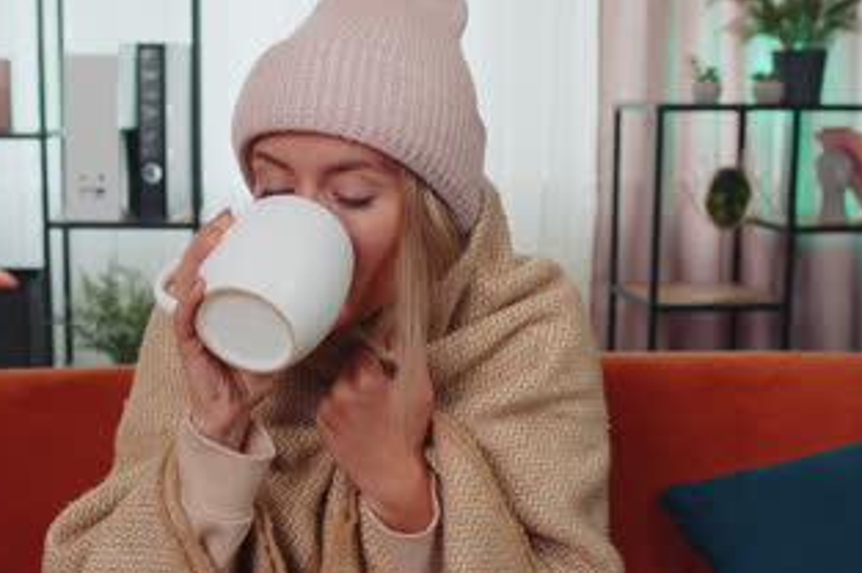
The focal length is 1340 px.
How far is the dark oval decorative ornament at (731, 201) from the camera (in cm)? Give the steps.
Edges: (728, 166), (728, 229)
Actual size ≈ 16.0 cm
Size in the image = 229 − 166 = 63 px
Depth = focal length × actual size / size in the image = 1340 × 16.0 / 63 = 340.3 cm
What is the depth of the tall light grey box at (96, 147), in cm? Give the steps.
Edges: (90, 53), (93, 221)
Actual size ≈ 36.6 cm
Size in the image = √((93 − 90)² + (221 − 53)²) = 168 px
Depth = focal length × actual size / size in the image = 1340 × 36.6 / 168 = 291.9 cm
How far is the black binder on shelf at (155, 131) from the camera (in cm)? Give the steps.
Edges: (155, 42), (156, 222)
Actual size ≈ 39.6 cm
Size in the image = √((156 − 155)² + (222 − 42)²) = 180 px
Depth = focal length × actual size / size in the image = 1340 × 39.6 / 180 = 294.8 cm
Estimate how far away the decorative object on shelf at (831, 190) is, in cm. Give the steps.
Edges: (834, 148), (834, 223)
Actual size ≈ 18.9 cm
Size in the image = 223 − 148 = 75 px
Depth = focal length × actual size / size in the image = 1340 × 18.9 / 75 = 337.7 cm
